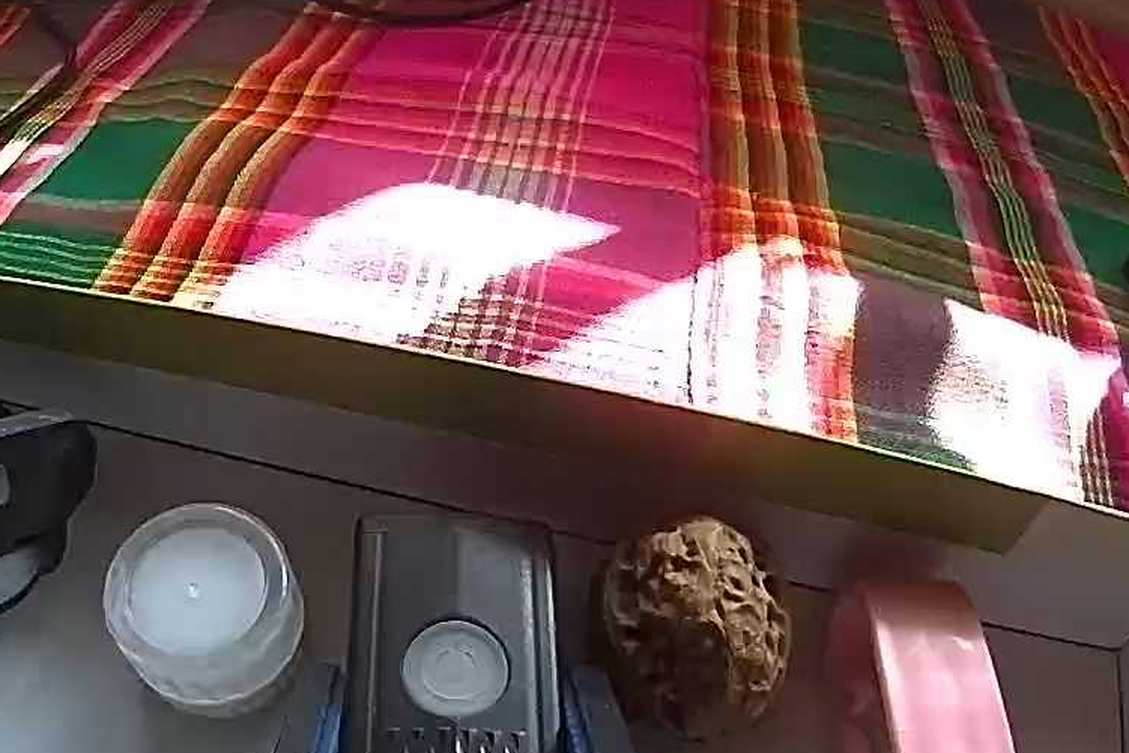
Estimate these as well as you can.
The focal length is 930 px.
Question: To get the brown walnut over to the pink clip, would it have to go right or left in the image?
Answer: right

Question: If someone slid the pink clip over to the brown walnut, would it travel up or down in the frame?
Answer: up

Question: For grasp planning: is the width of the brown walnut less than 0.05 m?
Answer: yes

